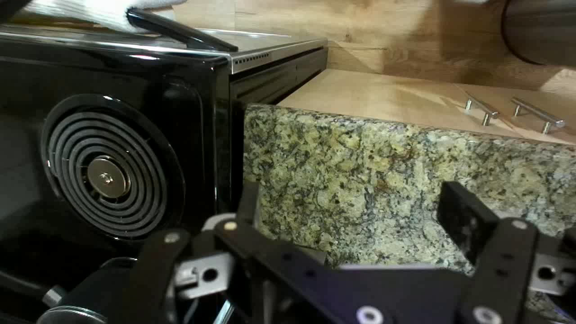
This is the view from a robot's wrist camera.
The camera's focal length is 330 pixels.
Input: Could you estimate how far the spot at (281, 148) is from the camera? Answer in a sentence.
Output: The spot at (281, 148) is at a depth of 44.7 centimetres.
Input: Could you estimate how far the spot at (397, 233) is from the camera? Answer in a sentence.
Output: The spot at (397, 233) is at a depth of 45.1 centimetres.
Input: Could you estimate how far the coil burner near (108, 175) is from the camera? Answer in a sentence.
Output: The coil burner near (108, 175) is at a depth of 44.6 centimetres.
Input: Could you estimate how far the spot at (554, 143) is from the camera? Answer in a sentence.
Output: The spot at (554, 143) is at a depth of 37.7 centimetres.
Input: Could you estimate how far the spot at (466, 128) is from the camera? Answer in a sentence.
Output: The spot at (466, 128) is at a depth of 53.6 centimetres.
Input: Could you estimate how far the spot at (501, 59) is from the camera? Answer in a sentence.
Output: The spot at (501, 59) is at a depth of 109.3 centimetres.
